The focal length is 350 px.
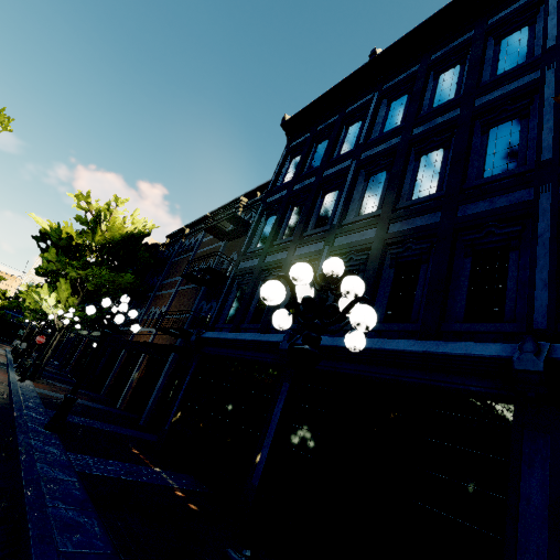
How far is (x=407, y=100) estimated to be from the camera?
32.5 ft

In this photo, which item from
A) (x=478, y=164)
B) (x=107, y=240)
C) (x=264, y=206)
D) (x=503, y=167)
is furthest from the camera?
(x=107, y=240)

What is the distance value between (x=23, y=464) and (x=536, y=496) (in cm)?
751

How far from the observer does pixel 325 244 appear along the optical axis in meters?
9.34

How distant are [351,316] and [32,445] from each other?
761 cm

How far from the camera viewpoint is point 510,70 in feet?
23.6

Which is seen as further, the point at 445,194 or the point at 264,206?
the point at 264,206

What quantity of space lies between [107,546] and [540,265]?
671cm

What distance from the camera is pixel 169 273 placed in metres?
24.1

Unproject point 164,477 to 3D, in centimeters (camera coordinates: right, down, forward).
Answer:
(-254, 441, 828)

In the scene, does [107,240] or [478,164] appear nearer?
[478,164]

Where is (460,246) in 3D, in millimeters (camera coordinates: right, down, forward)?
(3330, -627, 6238)

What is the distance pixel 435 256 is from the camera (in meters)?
6.32

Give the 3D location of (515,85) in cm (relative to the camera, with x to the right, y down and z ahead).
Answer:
(488, -404, 681)

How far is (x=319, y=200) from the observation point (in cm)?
1120

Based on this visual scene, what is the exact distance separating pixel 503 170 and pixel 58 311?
19.8m

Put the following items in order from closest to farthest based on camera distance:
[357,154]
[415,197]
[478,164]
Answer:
[478,164] → [415,197] → [357,154]

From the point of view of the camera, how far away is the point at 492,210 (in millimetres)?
5831

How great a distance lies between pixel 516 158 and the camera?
20.2ft

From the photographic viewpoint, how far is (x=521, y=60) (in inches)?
283

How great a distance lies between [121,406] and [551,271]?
19.3m

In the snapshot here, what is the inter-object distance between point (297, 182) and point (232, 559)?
11.5 metres

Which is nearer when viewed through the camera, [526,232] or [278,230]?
[526,232]
